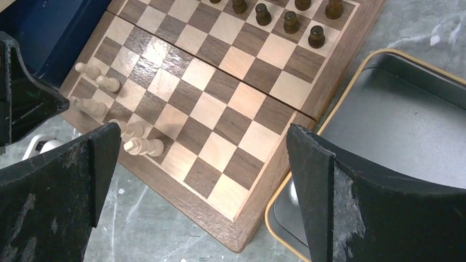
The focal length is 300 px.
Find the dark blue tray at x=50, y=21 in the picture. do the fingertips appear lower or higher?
In the picture, the fingertips appear lower than the dark blue tray at x=50, y=21.
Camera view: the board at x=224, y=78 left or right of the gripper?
It's right for the board at x=224, y=78.
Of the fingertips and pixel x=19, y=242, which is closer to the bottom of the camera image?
Pixel x=19, y=242 is closer to the bottom edge than the fingertips.
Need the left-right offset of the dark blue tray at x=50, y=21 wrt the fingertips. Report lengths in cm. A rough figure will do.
Should be 24 cm left.
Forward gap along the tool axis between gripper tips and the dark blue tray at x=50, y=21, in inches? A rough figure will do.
Roughly 11 in ahead of the tips.
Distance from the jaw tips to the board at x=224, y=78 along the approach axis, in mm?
About 134 mm, forward only.
